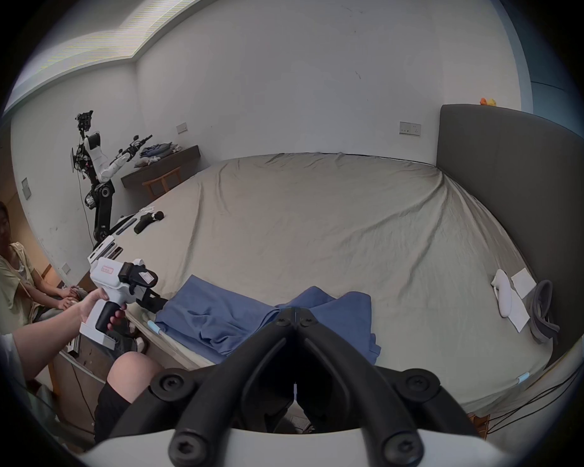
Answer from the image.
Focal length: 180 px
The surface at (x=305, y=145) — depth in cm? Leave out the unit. 136.3
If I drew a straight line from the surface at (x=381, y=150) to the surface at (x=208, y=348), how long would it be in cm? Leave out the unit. 152.9
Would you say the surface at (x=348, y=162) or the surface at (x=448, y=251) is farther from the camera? surface at (x=348, y=162)
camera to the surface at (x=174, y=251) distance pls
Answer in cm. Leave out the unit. 52.0
